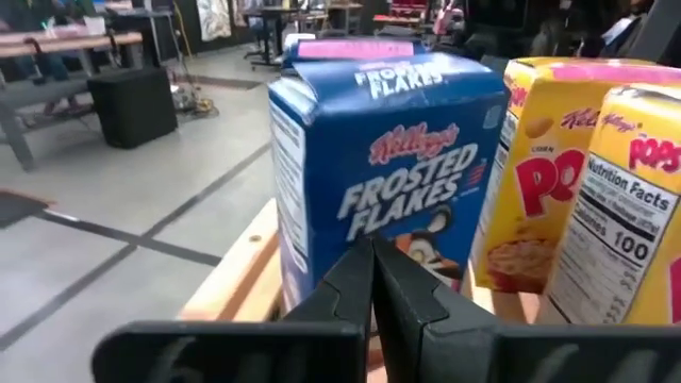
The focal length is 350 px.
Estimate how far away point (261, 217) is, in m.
0.259
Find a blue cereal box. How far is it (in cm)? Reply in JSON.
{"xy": [386, 123], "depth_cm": 9.6}
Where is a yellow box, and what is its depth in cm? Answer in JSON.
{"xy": [559, 86], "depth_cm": 14.6}
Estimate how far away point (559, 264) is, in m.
0.143
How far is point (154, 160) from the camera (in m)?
2.710
